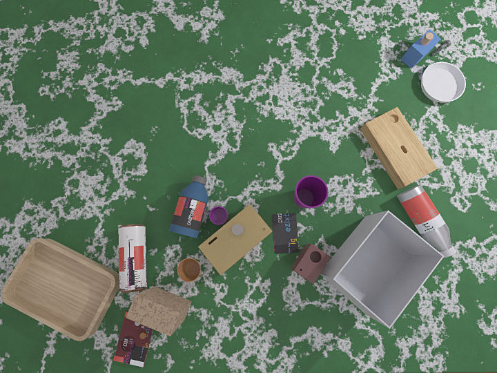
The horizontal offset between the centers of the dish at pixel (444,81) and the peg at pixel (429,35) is 9.7 centimetres.
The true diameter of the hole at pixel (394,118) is 2.0 centimetres.
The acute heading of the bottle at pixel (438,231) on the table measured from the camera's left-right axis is 62°.
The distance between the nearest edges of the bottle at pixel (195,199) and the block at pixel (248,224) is 1.7 centimetres.
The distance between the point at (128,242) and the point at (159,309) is 15.8 centimetres.
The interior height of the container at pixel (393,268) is 11.4 centimetres.
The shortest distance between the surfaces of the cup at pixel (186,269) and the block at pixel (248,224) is 2.1 centimetres.
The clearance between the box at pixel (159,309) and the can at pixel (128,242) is 1.0 centimetres.
